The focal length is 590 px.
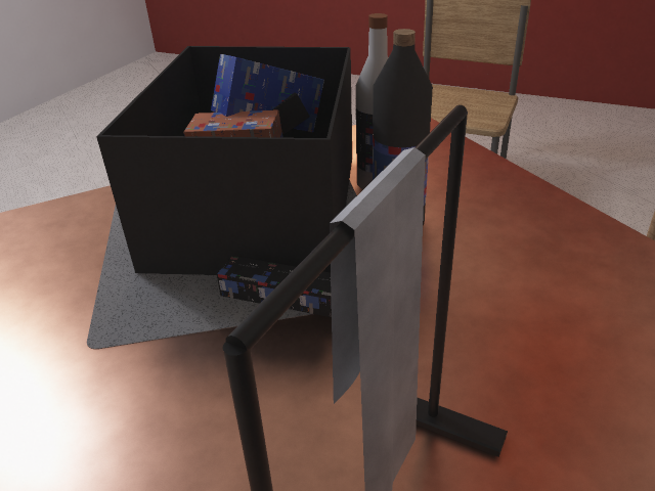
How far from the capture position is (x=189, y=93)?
3.625ft

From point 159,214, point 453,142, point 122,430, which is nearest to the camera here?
point 453,142

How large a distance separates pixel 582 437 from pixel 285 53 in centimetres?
80.8

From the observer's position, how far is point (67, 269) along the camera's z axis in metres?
0.917

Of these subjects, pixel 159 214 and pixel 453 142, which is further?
pixel 159 214

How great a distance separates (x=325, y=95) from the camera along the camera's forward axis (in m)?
1.122

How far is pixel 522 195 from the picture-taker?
3.428 ft

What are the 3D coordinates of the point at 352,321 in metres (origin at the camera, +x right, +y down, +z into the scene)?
(0.016, 0.049, 0.378)

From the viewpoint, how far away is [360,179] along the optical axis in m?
1.079

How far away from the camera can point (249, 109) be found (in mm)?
958

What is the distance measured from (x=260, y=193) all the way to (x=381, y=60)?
0.334m

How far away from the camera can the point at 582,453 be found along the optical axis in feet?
1.979

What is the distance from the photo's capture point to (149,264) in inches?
34.91

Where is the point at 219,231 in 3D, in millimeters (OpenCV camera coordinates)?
(-151, -19, 841)

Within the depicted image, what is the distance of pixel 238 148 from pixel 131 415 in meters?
0.344

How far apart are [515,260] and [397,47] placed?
361 millimetres

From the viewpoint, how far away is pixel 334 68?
1.090m

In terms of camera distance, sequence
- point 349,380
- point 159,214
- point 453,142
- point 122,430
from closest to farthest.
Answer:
point 349,380, point 453,142, point 122,430, point 159,214

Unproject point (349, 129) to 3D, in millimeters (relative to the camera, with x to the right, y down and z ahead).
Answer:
(41, -215, 1088)

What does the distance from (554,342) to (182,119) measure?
0.730 meters

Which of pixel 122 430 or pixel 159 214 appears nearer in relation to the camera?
pixel 122 430

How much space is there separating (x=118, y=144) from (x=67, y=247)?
27.3cm
